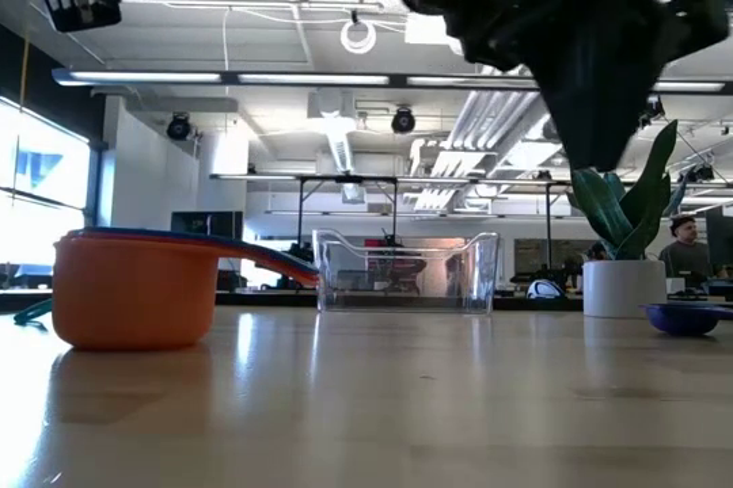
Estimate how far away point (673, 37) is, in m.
0.221
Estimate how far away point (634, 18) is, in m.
0.228
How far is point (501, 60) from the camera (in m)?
0.299
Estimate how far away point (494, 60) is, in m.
0.298
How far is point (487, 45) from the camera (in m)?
0.282
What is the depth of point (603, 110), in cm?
21.1
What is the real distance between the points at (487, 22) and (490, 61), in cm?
3.5
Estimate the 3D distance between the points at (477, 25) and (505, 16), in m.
0.017
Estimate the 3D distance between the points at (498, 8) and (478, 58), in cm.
3.8
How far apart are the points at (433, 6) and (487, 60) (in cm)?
9.7
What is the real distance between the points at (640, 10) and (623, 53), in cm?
3.3
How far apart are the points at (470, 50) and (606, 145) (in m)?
0.108
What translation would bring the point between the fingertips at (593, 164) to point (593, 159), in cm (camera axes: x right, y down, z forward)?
-0.5, -0.1, -1.0
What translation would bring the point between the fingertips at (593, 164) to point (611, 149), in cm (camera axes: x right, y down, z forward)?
0.9, -0.8, 0.0
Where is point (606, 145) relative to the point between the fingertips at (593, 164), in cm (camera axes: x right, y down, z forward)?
0.7, -1.0, 0.2
